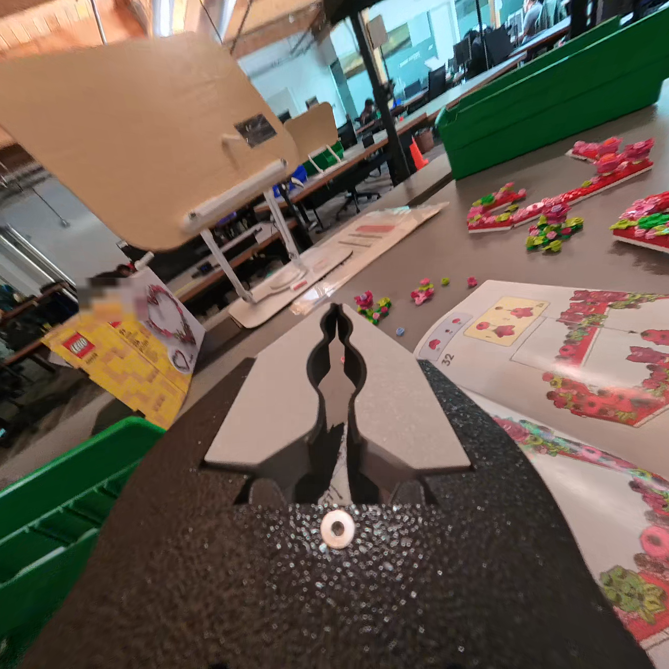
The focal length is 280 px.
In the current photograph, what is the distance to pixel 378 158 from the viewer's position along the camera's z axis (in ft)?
6.274

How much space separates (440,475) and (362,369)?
1.54 inches

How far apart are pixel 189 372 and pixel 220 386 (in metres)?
0.357

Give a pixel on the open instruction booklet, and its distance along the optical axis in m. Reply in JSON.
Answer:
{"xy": [564, 362], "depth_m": 0.166}

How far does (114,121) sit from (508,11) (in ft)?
24.320

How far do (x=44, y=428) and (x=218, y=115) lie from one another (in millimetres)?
4046

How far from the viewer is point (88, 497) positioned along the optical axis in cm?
16.2

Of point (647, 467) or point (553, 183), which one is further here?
point (553, 183)

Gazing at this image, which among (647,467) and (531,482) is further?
(647,467)

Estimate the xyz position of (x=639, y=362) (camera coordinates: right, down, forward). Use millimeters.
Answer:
(164, 15, 151)

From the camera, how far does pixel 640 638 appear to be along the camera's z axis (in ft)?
0.279

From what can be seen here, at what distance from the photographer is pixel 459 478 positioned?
0.062 m

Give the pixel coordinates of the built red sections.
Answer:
[496,213]

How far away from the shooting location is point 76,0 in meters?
2.830

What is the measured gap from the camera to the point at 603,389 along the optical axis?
0.482 ft

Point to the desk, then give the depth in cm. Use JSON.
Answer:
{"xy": [470, 260], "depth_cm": 30.6}

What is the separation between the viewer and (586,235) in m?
0.254

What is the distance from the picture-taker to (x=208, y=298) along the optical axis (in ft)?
5.551

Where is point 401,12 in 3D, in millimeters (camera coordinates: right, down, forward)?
(1185, -5653, 4931)
